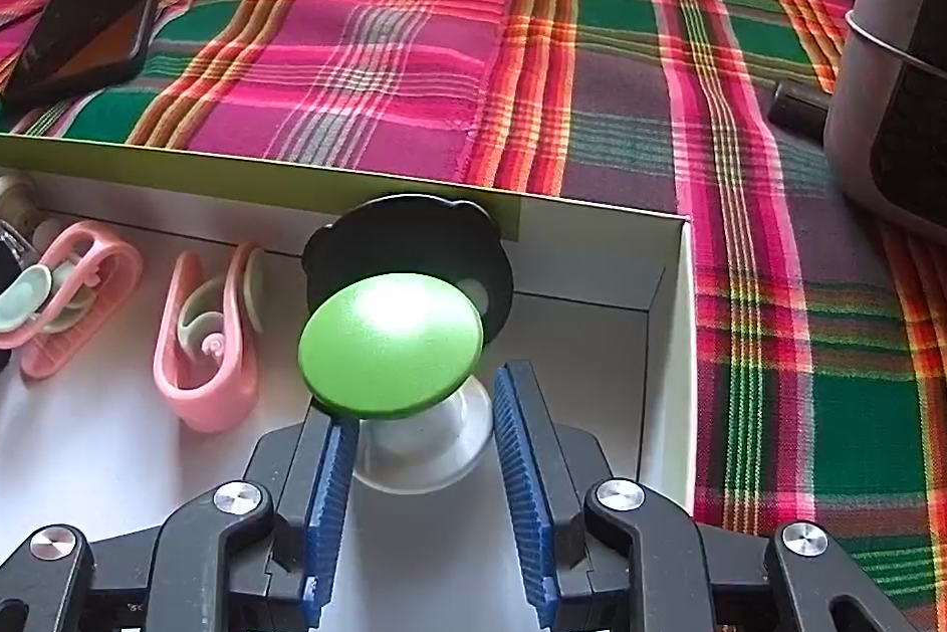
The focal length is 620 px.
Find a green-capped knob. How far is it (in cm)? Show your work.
Pixel: (388, 346)
Endpoints: (299, 345), (482, 345)
Apparent size = 482 - 299 = 183 px
Physical size ~ 3.1 cm
Distance from the camera = focal length * physical size / apparent size = 620 * 3.1 / 183 = 10.5 cm
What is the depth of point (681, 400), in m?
0.103
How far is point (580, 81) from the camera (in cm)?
22.3
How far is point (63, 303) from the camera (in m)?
0.142
